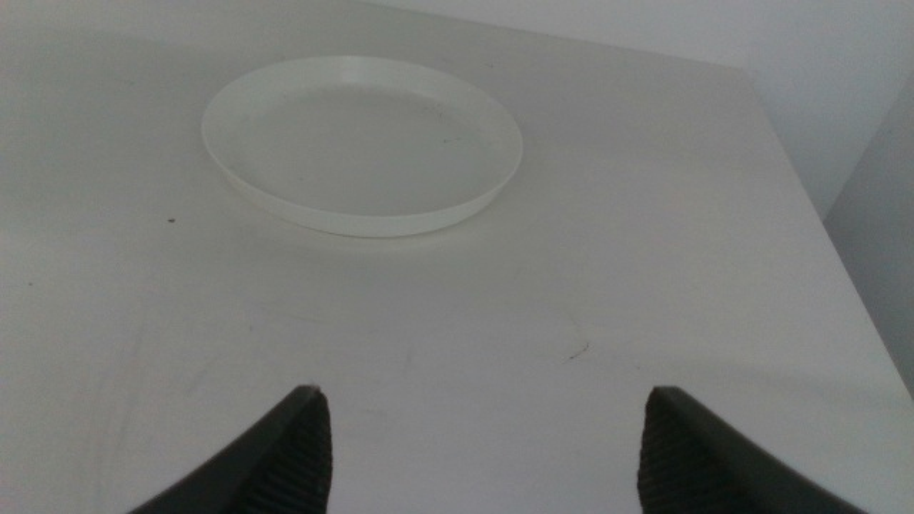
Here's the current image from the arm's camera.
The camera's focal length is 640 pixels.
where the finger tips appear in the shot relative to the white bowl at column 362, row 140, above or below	below
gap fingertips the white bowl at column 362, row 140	31.5 cm
